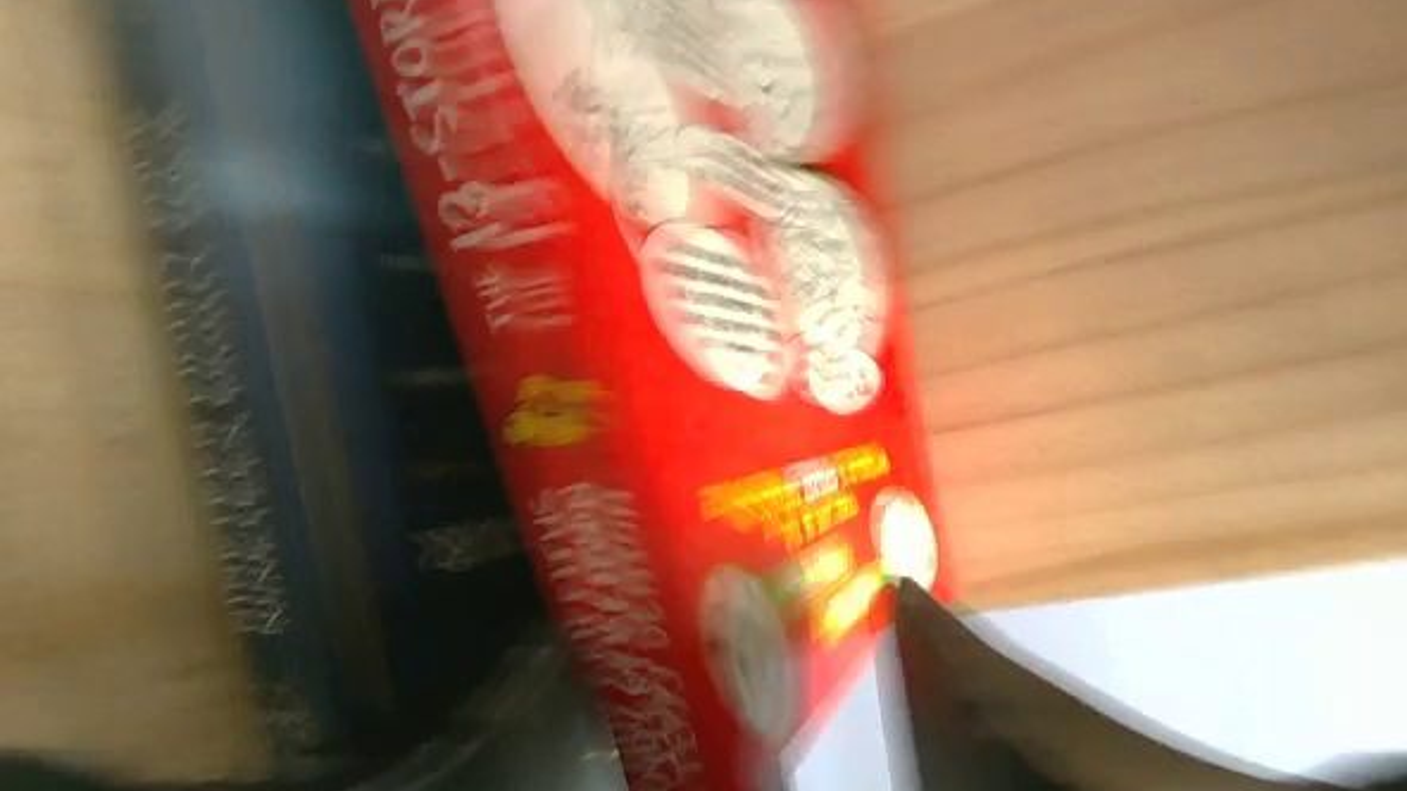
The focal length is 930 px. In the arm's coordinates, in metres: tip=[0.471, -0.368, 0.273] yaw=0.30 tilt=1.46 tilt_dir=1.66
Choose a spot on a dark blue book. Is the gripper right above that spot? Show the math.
Dark blue book: at (377, 580)
Where the gripper would land: (753, 596)
Gap right in the image ≈ -0.046 m
Gap up in the image ≈ -0.008 m
Image right, in the arm's axes = (cos(yaw), sin(yaw)) = (cos(0.30), sin(0.30)) = (0.955, 0.296)
Image up, in the arm's axes = (-sin(yaw), cos(yaw)) = (-0.296, 0.955)
Move = gap right * image right + gap up * image up = -0.046 * (0.955, 0.296) + (-0.008) * (-0.296, 0.955) = (-0.042, -0.021) m
New position = tip + move = (0.471, -0.368) + (-0.042, -0.021) = (0.429, -0.389) m
Distance to move = sqrt((-0.042)^2 + (-0.021)^2) = 0.047 m
Lined up (within 0.02 m)? 0.047 >= 0.02, so no
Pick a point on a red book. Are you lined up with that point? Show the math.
Red book: at (622, 79)
Where the gripper would land: (753, 596)
Gap right in the image ≈ -0.054 m
Gap up in the image ≈ 0.061 m
Image right, in the arm's axes = (cos(yaw), sin(yaw)) = (cos(0.30), sin(0.30)) = (0.955, 0.296)
Image up, in the arm's axes = (-sin(yaw), cos(yaw)) = (-0.296, 0.955)
Move = gap right * image right + gap up * image up = -0.054 * (0.955, 0.296) + 0.061 * (-0.296, 0.955) = (-0.070, 0.042) m
New position = tip + move = (0.471, -0.368) + (-0.070, 0.042) = (0.401, -0.326) m
Distance to move = sqrt((-0.070)^2 + 0.042^2) = 0.082 m
Lined up (within 0.02 m)? 0.082 >= 0.02, so no
